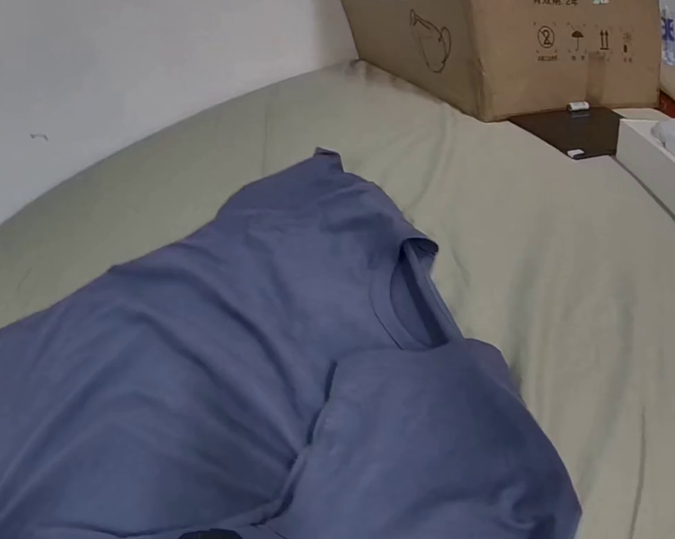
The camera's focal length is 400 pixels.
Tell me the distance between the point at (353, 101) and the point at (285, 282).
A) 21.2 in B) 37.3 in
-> A)
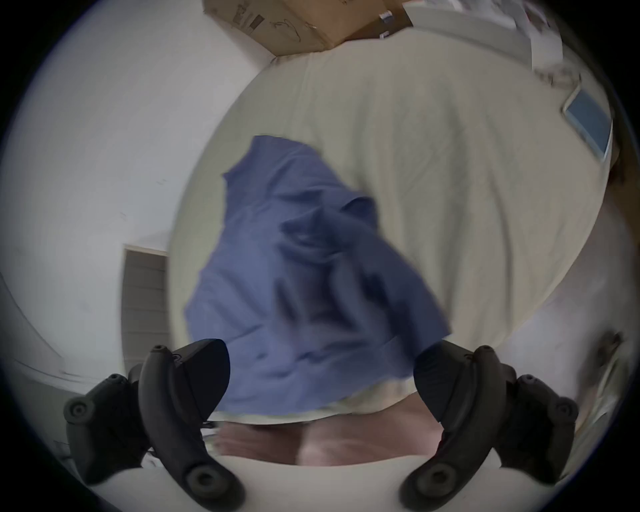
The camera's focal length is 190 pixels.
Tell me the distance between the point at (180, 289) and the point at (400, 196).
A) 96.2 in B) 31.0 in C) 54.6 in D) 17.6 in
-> B)
